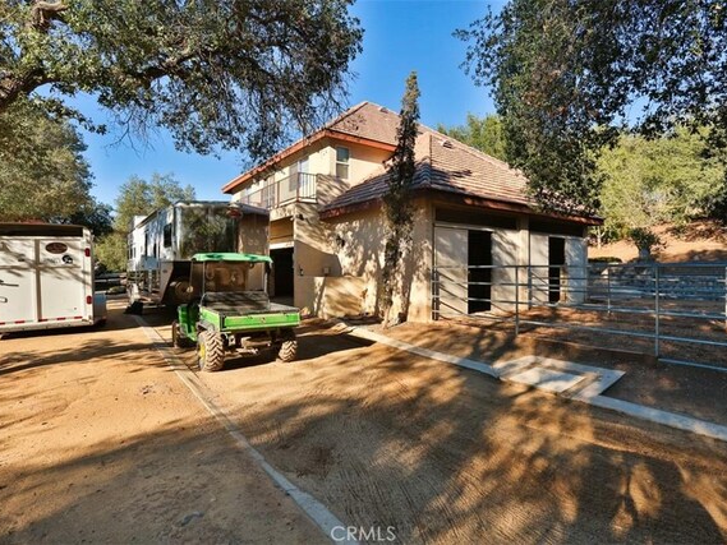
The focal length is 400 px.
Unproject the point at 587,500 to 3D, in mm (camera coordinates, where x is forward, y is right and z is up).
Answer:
(3105, 1733, -1771)

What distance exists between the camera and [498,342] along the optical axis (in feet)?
27.2

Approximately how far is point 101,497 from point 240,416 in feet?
6.08

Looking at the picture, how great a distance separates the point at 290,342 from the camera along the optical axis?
24.2ft

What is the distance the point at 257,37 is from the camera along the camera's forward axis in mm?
7570

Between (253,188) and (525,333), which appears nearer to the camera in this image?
(525,333)

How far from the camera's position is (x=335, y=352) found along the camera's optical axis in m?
8.48

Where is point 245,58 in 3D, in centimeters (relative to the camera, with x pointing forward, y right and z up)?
(764, -221, 405)

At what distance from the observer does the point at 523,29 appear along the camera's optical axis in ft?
22.4

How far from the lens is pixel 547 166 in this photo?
24.8ft

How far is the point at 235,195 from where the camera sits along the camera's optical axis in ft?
86.9

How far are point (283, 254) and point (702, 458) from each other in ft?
60.8

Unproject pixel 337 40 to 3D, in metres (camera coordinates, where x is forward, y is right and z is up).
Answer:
(7.99, -0.50, 4.60)

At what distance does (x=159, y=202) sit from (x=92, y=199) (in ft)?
56.0

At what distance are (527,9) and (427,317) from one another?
7.19m

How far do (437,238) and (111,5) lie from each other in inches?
330

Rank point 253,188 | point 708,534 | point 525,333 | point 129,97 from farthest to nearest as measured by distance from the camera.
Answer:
point 253,188 > point 525,333 > point 129,97 > point 708,534

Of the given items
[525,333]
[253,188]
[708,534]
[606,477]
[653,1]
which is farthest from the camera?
[253,188]

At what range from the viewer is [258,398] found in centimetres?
561

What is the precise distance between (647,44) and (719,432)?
5.03 m

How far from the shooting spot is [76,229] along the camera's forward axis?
10492mm

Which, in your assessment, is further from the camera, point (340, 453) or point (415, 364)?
point (415, 364)
